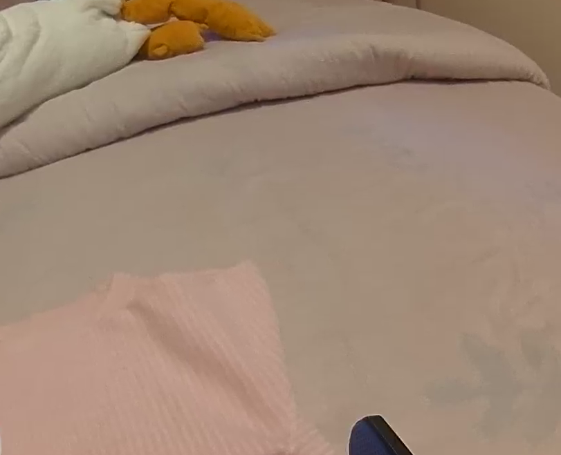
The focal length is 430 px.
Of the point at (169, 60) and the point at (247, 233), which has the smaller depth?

The point at (247, 233)

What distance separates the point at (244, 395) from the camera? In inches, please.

9.1 inches

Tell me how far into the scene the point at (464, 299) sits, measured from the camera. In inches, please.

11.5 inches

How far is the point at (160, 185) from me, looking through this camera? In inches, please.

17.8 inches

